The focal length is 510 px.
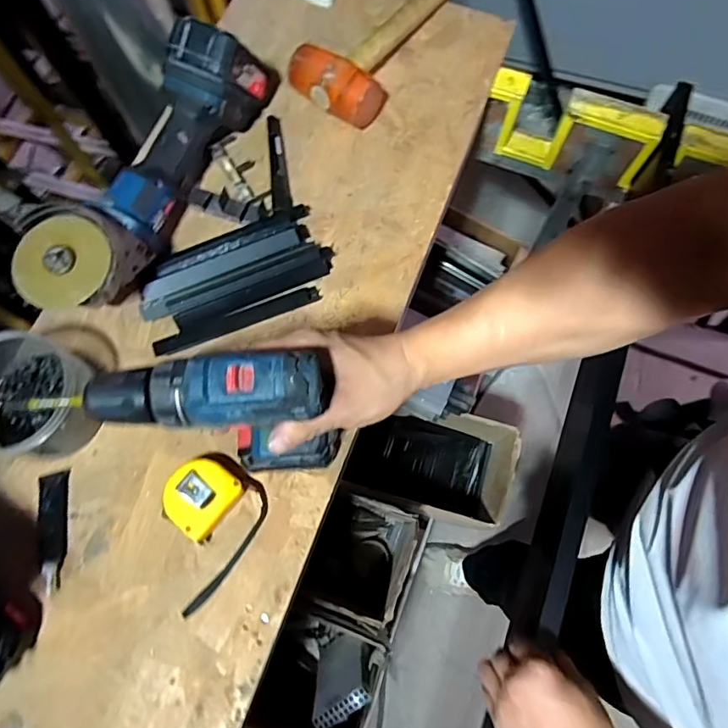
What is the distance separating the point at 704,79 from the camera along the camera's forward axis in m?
1.420

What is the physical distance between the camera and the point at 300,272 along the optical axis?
0.576 metres

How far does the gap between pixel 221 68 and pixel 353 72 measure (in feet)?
0.498

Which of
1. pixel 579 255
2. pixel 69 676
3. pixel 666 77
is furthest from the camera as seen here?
pixel 666 77

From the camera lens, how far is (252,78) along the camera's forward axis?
1.983 feet

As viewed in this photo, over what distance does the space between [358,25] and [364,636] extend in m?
0.922

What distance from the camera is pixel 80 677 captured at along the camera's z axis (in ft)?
1.529

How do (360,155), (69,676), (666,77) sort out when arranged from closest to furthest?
1. (69,676)
2. (360,155)
3. (666,77)

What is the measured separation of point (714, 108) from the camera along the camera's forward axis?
1.489 meters

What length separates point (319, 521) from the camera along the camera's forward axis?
1.659 ft

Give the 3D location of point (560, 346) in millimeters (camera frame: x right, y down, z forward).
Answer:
(147, -13, 383)

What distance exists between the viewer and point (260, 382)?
1.070 feet

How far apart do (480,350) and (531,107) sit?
5.576ft

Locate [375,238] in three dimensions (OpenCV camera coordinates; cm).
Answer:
(1.3, -14.6, 60.2)

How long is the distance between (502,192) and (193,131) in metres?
1.396

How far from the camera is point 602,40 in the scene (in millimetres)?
1461

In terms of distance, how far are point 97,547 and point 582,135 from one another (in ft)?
2.492

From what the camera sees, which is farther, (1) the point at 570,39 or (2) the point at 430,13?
(1) the point at 570,39

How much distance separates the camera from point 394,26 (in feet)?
2.167

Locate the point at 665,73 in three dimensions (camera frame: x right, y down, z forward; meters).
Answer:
(0.860, -0.827, 1.470)

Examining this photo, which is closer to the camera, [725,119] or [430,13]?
[430,13]

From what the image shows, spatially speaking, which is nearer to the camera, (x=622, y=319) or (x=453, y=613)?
(x=622, y=319)

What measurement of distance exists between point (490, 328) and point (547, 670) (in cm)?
29.3
